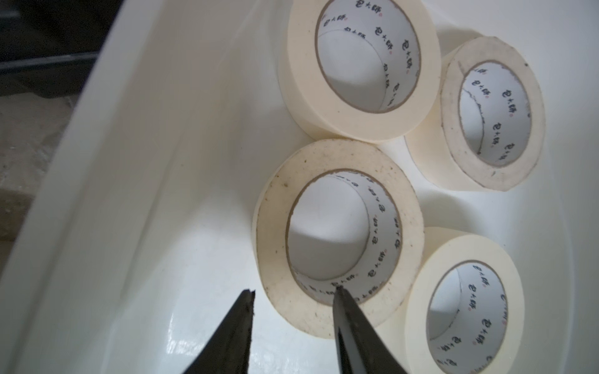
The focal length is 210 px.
The tape roll at pixel (x=483, y=164), relative to the gripper: left side or right side?
right
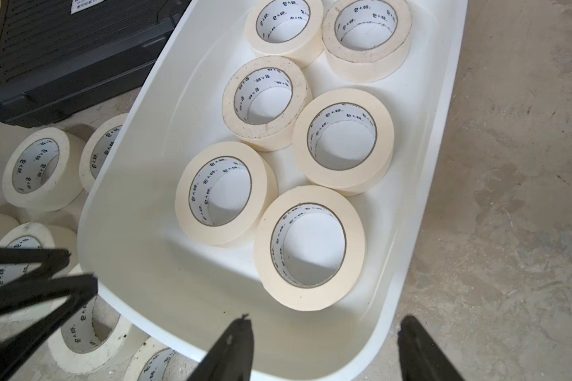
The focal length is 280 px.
The tape roll at pixel (x=369, y=20), relative to the gripper: left side or right side?
right
